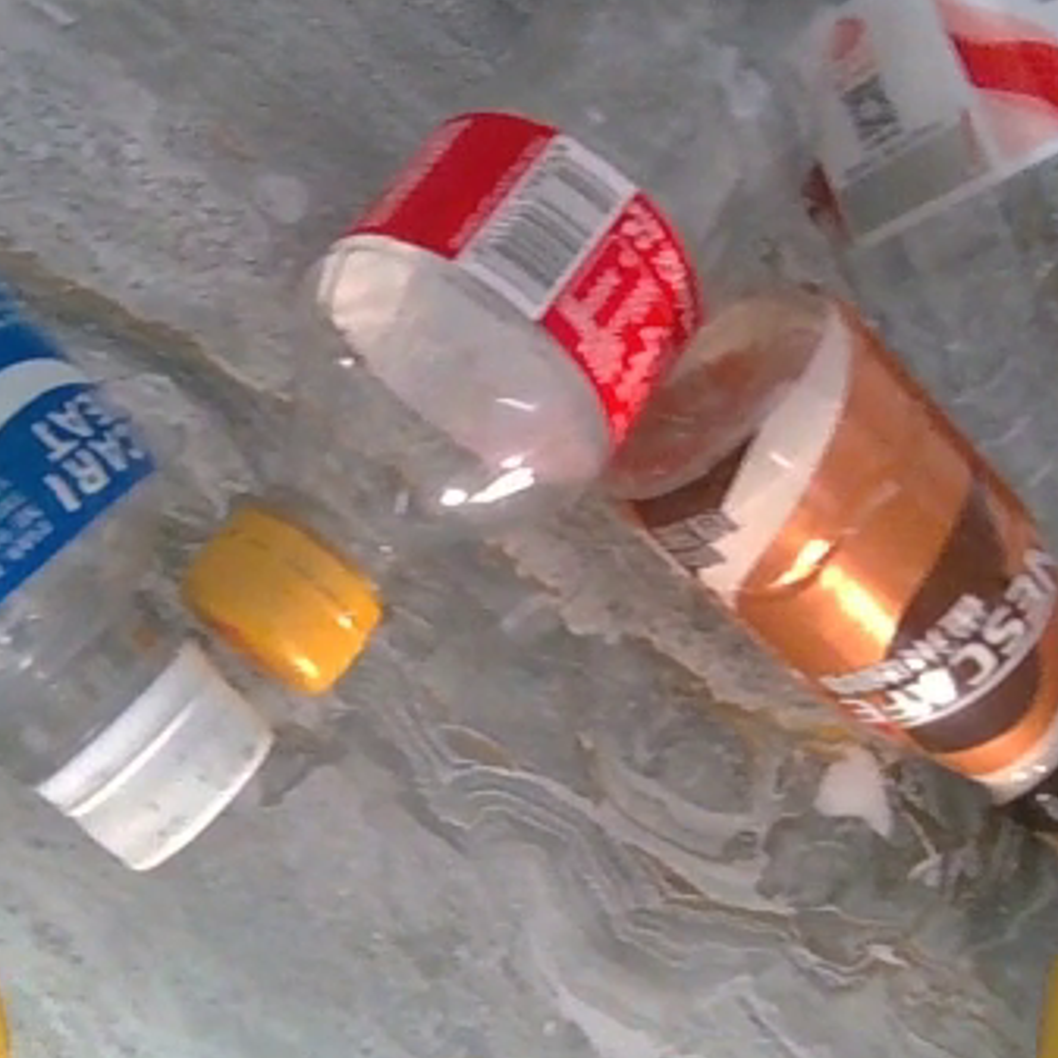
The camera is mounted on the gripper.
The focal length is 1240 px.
Question: Starting at the red label near [500, 193] in the picture, which direction, right or left, leads horizontally to the yellow cap near [265, 585]?
Options: right | left
Answer: left

Question: Where, left or right, would the yellow cap near [265, 585] be in a top-bottom flipped copy of the picture?
Options: right | left
Answer: left

